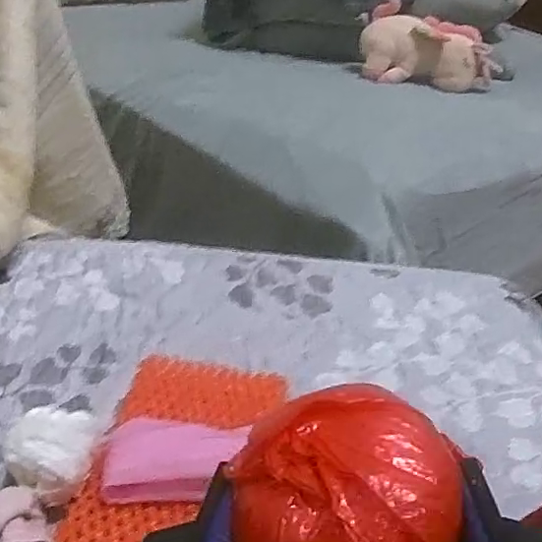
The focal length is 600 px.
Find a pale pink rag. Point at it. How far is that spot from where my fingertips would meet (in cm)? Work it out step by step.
Where the fingertips would meet: pixel (343, 478), depth ≈ 13.1 cm
Pale pink rag: pixel (157, 459), depth ≈ 27.2 cm
Ahead = object depth - fingertip depth = 27.2 - 13.1 = 14.1 cm
Right of the fingertips ≈ -8.8 cm
Down from the fingertips ≈ 3.1 cm
Distance = √(ahead² + right² + down²) = √(14.1² + (-8.8)² + 3.1²) = 16.9 cm
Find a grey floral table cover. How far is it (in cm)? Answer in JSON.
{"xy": [70, 304], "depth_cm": 41.5}
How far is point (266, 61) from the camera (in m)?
1.26
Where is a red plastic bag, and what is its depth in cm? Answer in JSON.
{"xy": [348, 482], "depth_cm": 10.1}
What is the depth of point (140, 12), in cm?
167.0
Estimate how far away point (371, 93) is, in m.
1.11
